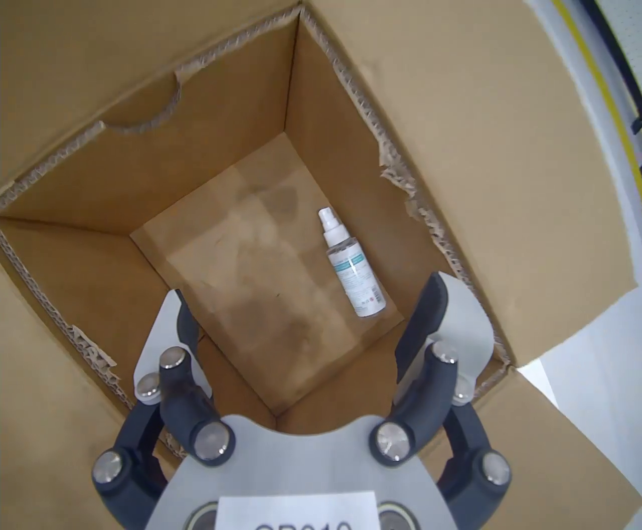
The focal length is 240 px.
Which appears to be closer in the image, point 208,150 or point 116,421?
point 116,421

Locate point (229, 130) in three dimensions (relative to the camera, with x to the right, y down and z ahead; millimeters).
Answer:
(-74, -120, 213)

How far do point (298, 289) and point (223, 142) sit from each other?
0.588 feet

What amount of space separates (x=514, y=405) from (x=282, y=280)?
244 millimetres

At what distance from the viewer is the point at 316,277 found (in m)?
0.306

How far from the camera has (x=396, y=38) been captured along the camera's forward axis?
5.46 inches

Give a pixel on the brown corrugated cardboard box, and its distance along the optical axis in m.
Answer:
(151, 165), 0.184 m

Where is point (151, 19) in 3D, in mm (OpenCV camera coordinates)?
(-84, -130, 114)

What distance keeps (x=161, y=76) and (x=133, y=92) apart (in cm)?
1.8

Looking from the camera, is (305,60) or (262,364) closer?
(305,60)

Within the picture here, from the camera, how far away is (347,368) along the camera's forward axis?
12.30 inches

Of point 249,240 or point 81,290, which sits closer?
point 81,290

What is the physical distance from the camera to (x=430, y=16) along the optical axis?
0.446 ft

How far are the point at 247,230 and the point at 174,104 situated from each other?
0.153 m

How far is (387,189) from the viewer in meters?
0.180

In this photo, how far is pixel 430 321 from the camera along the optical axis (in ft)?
0.275

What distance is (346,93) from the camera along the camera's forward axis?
0.152 metres

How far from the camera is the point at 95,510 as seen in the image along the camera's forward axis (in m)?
0.131
